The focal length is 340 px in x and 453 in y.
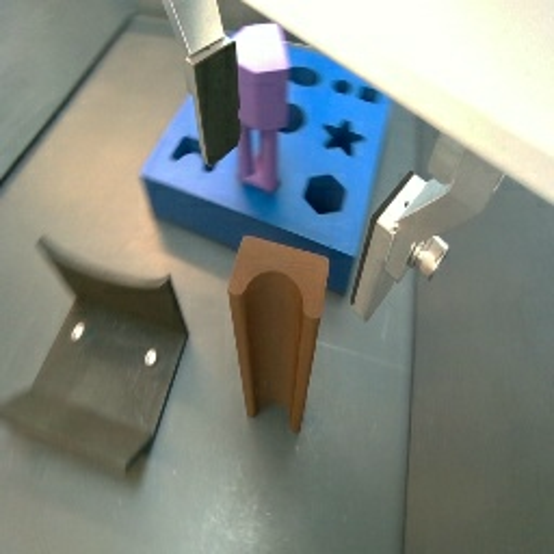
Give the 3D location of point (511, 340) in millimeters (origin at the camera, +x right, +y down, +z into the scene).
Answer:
(177, 35, 245)

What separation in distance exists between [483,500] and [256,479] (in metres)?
0.16

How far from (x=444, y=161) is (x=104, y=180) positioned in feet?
1.36

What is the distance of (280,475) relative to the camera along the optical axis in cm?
27.1

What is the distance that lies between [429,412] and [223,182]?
0.24 meters

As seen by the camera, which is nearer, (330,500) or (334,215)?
(330,500)

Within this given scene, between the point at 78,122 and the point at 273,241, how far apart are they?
0.33m

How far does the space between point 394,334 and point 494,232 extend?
10.9 cm

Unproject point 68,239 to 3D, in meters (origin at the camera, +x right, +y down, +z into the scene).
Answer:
(-0.227, -0.032, 0.376)

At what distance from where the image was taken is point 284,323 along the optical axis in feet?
0.67

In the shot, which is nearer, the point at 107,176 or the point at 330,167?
the point at 330,167

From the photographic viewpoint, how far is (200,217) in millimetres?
355

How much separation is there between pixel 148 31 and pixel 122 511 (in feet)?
1.81

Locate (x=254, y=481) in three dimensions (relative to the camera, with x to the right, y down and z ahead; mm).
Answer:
(-13, 123, 269)

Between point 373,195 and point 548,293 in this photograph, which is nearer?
point 548,293

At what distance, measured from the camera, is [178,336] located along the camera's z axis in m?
0.32

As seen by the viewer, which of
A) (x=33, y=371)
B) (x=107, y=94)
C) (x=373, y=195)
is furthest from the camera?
(x=107, y=94)

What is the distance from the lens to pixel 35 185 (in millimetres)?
412

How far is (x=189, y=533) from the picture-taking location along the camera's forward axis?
9.98 inches

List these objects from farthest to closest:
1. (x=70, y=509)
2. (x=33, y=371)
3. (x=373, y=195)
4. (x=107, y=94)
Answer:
(x=107, y=94) > (x=373, y=195) > (x=33, y=371) > (x=70, y=509)

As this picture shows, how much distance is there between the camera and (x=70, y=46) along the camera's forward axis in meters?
0.50

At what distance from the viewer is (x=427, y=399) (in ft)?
0.91

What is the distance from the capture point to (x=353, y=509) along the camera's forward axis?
0.26 meters
